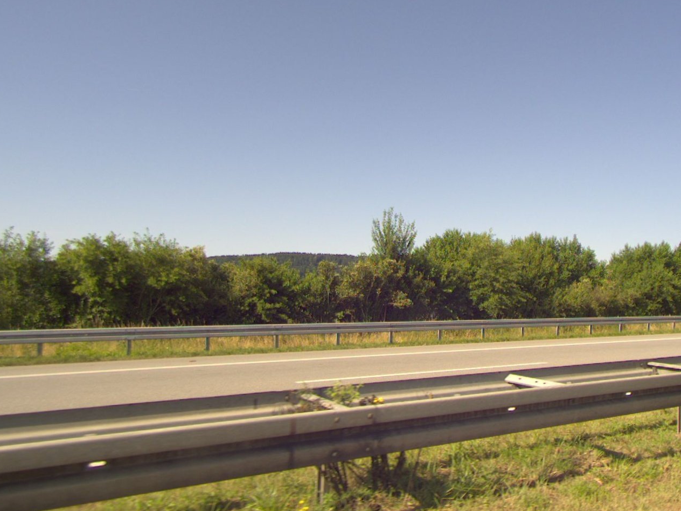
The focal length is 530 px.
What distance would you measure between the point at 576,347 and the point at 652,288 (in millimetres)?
27510

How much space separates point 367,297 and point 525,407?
24.0m

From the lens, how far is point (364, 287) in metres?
27.6

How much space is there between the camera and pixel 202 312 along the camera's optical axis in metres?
24.8

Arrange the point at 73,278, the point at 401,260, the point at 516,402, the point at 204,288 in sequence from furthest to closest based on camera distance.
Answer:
the point at 401,260
the point at 204,288
the point at 73,278
the point at 516,402

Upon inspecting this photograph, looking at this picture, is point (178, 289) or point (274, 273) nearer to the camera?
point (178, 289)

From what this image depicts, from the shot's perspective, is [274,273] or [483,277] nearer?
[274,273]

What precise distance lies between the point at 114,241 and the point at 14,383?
48.0ft

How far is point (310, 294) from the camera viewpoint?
26.4 metres

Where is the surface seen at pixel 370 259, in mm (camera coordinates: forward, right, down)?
(29148, 1685, 222)

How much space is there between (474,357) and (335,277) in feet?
50.3

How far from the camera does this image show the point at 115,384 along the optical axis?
9.13m

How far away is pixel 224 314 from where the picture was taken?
25.1 meters

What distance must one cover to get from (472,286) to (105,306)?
62.7 ft

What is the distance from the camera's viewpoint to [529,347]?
14434mm

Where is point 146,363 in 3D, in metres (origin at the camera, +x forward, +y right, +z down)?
(12.07, -4.25, 2.31)

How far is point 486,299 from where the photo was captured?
30.7 meters

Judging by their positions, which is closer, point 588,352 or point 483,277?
point 588,352

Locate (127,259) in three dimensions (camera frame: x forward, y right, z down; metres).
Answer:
(22.30, -8.54, 0.18)

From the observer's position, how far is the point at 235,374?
9.98 meters

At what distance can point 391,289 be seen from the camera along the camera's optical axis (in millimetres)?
27319

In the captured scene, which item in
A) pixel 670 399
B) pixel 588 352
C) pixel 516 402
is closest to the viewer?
pixel 516 402

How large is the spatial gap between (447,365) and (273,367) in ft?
11.8
